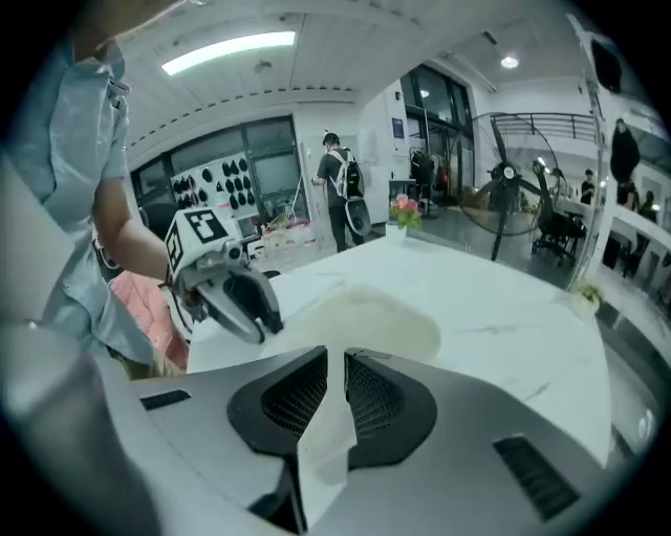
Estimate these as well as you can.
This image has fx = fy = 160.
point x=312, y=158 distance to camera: 2.13 metres
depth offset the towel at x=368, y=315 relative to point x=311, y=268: -0.18 metres
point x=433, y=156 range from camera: 3.23 metres
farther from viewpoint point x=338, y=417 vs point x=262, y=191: point x=262, y=191
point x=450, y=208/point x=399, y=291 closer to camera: point x=399, y=291
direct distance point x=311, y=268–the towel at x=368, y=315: 0.23 metres
